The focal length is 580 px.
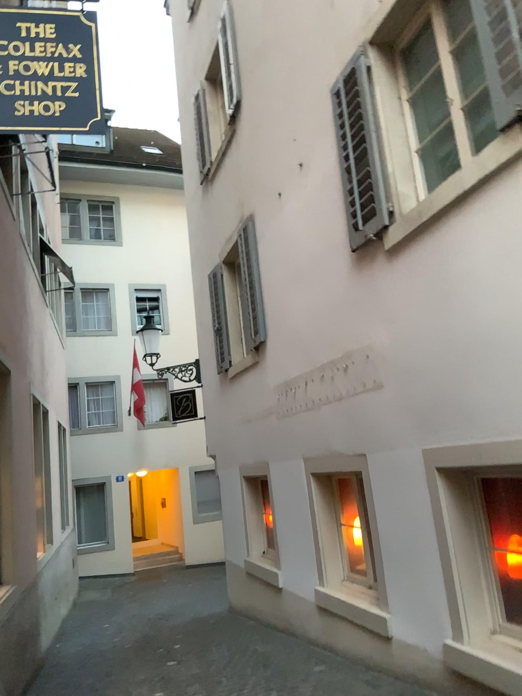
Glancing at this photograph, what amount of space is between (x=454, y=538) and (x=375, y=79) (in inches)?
125

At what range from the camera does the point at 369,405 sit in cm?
441

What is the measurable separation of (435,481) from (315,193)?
261 cm

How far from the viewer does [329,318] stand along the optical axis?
4867 mm

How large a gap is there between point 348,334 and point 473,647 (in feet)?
7.45

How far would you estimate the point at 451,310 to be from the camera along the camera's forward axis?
11.2 ft

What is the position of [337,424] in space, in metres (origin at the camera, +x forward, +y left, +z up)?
(4.89, -0.65, -0.70)

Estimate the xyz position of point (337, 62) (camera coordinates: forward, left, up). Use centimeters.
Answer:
(458, -61, 219)

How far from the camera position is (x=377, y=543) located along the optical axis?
4414mm

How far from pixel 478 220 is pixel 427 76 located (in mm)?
1396

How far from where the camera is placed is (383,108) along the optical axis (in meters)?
4.12

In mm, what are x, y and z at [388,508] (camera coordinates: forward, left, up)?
(4203, -934, -1215)

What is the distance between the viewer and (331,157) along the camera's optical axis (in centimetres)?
469

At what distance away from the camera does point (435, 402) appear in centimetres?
363

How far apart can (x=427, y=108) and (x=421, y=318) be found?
1.46 meters

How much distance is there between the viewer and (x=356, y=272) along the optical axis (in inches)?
176

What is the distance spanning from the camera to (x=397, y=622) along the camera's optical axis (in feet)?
13.5
